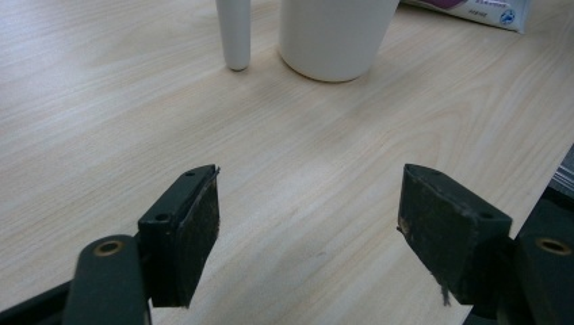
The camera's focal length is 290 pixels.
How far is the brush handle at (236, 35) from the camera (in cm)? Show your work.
True size ≈ 1.7 cm
Edge pixels: (221, 35), (249, 35)
Apparent size = 249 - 221 = 28 px
Depth = focal length * true size / apparent size = 290 * 1.7 / 28 = 17.6 cm
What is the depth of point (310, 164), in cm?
15.9
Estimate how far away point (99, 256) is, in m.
0.062
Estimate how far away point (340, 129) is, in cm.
17.6
